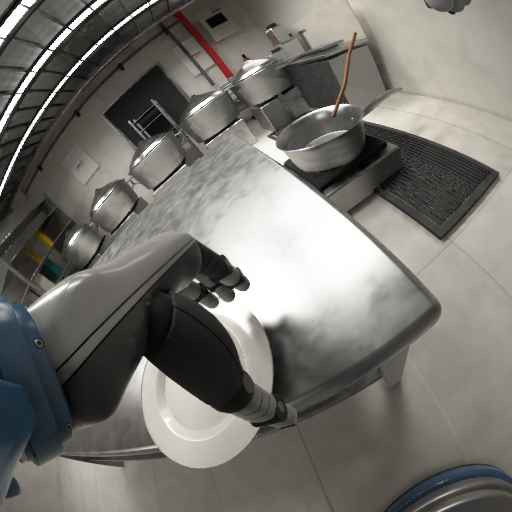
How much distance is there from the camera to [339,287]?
261 millimetres

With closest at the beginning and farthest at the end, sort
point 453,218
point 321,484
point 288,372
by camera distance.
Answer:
point 288,372 < point 321,484 < point 453,218

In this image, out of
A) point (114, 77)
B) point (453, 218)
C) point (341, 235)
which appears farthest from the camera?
point (114, 77)

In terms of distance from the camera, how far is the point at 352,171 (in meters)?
1.350

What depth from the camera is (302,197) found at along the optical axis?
0.404m

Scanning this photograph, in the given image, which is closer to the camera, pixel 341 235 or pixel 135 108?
pixel 341 235

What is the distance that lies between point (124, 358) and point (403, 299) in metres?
0.249

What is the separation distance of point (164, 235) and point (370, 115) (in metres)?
2.889

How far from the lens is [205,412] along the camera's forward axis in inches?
9.66

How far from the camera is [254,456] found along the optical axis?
33.05 inches

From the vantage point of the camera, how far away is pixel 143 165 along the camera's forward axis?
279.4 cm

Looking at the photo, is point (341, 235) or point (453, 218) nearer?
point (341, 235)

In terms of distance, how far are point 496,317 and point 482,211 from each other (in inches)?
25.73

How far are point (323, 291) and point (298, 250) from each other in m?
0.085

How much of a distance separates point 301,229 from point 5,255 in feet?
14.468

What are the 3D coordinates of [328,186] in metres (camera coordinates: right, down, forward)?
(0.468, -0.449, 1.370)

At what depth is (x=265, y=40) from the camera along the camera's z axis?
3473 mm

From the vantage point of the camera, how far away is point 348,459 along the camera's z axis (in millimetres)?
635

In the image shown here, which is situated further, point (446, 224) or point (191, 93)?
point (191, 93)

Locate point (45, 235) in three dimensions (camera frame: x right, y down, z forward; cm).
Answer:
(-445.5, -43.4, 332.8)

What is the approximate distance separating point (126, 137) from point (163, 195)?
455.2cm

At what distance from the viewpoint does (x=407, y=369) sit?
2.451 ft

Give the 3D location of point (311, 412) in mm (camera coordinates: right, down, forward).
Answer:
(180, 508, 600)
